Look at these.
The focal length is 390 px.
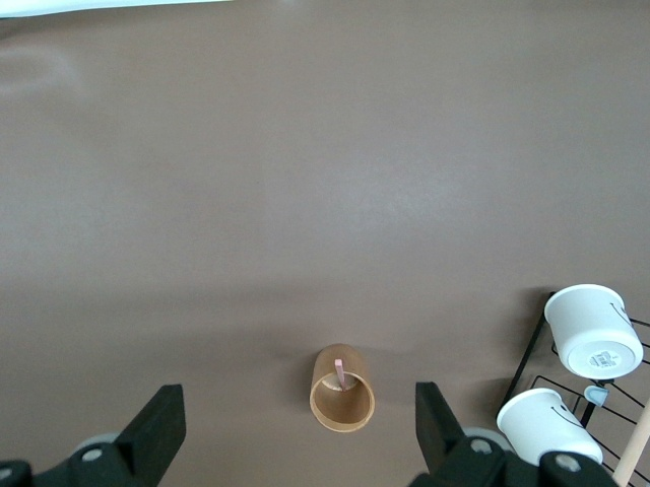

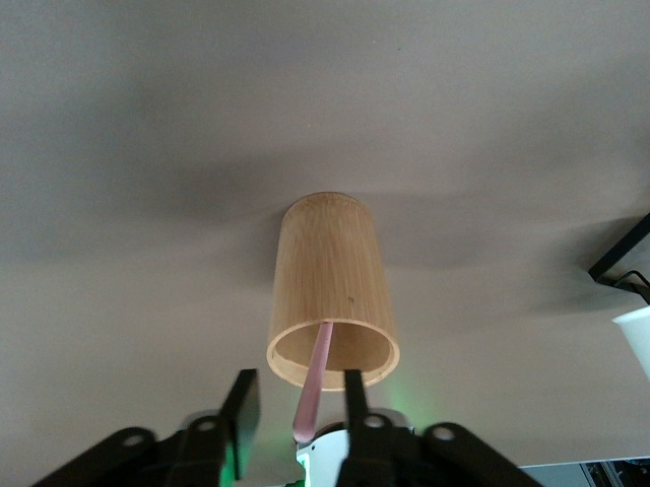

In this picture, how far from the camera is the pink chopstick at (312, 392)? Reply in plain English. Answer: The camera is 7.0 inches from the pink chopstick at (312, 392).
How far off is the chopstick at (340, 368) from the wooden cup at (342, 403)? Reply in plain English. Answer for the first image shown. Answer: About 3.5 inches, straight-line.
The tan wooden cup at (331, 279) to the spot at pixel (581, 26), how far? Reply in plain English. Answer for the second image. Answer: I get 8.7 inches.
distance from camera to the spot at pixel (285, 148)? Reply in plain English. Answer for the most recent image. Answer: About 11.4 inches.
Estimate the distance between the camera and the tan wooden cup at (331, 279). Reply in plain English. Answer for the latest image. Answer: Roughly 10.1 inches from the viewpoint.
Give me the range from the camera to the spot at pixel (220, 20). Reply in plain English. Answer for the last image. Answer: Depth: 9.2 inches.
